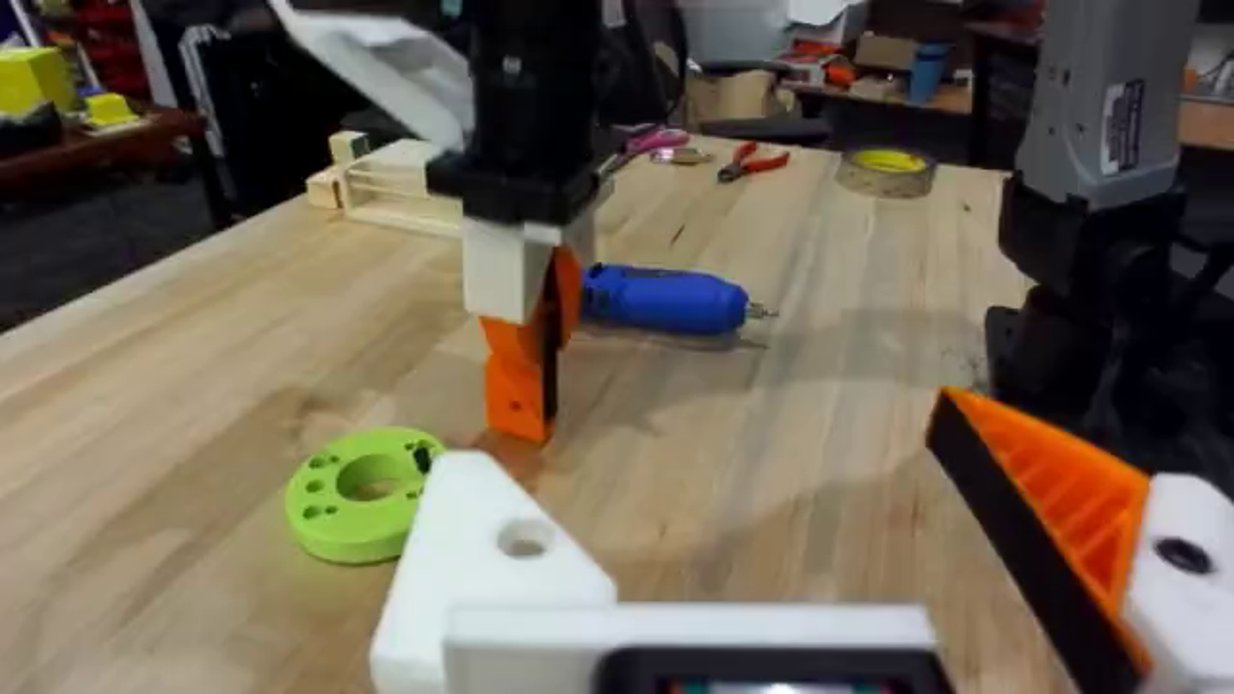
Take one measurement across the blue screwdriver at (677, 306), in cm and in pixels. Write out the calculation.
True size ≈ 4.6 cm
Endpoints: (675, 333), (681, 272)
Size in the image = sqrt((681 - 675)^2 + (333 - 272)^2) = 61 px
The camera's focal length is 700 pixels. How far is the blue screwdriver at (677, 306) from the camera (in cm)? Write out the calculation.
Distance = focal length * true size / size in the image = 700 * 4.6 / 61 = 52.8 cm
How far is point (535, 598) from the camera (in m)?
0.122
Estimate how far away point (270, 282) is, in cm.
60.5
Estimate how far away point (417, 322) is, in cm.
55.0
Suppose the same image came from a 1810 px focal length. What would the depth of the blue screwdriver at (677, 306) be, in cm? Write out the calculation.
Distance = focal length * true size / size in the image = 1810 * 4.6 / 61 = 136.5 cm
